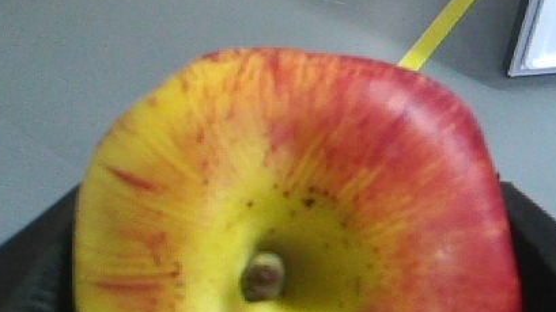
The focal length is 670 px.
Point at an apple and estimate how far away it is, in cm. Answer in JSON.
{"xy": [305, 229], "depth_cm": 9.5}
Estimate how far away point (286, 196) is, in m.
0.095
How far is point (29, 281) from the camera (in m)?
0.082
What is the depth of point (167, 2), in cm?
194.2
